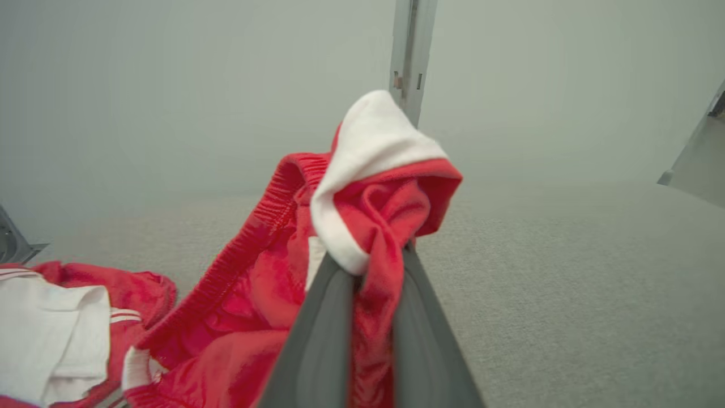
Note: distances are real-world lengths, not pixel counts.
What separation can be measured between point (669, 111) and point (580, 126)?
291 mm

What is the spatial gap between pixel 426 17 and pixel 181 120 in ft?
1.851

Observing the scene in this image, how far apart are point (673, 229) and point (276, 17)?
73.5 cm

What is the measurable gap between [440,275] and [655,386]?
0.580ft

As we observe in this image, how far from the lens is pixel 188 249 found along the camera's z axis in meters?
0.302

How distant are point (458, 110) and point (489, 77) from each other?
9.6cm

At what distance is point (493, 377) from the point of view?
7.81 inches

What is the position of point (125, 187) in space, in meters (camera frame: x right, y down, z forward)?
(-0.575, -0.016, 0.659)

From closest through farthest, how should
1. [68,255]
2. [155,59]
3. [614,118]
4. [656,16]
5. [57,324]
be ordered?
[57,324], [68,255], [155,59], [656,16], [614,118]

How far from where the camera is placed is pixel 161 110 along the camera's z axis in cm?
58.3

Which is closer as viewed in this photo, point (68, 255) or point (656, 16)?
point (68, 255)

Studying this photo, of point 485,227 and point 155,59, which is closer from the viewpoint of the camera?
point 485,227

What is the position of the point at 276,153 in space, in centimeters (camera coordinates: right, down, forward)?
(-20.7, -9.9, 66.9)

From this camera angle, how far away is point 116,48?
0.514m

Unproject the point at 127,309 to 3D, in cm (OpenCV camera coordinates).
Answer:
(-19.4, 9.5, 22.2)

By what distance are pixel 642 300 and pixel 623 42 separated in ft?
2.264

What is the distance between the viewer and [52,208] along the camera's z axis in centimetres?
65.6

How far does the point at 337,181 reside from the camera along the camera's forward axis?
0.084 m

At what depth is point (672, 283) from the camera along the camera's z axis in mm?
280

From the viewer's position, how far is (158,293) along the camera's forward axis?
0.237m

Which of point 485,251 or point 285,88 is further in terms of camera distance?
point 285,88

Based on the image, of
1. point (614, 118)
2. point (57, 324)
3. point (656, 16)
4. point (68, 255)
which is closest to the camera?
point (57, 324)

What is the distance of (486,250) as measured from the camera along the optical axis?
311 mm
